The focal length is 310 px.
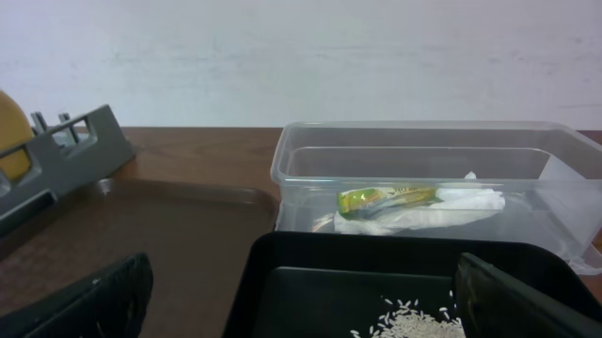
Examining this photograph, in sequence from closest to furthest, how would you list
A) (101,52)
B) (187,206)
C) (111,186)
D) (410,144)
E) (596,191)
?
(596,191), (410,144), (187,206), (111,186), (101,52)

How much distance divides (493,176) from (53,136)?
57.5 centimetres

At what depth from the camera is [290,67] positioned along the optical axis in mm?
559

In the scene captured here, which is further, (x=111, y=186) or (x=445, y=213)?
(x=111, y=186)

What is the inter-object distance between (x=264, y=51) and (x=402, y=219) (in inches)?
15.23

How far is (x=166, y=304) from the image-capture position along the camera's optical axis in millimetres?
277

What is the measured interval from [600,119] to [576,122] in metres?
0.037

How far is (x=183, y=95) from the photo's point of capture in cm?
61.0

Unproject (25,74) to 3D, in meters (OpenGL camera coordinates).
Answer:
(-0.566, 0.194, -0.629)

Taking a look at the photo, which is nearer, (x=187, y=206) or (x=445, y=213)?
(x=445, y=213)

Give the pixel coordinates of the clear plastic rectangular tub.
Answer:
[310, 164]

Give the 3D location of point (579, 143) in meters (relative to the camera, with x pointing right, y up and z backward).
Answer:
(0.289, 0.025, -0.310)

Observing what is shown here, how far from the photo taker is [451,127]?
1.185ft

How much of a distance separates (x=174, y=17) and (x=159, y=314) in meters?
0.495

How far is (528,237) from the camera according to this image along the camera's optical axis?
30.9 centimetres

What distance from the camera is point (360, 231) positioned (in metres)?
0.326

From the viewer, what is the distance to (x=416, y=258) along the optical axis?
11.29 inches

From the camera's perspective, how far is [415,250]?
0.283 meters
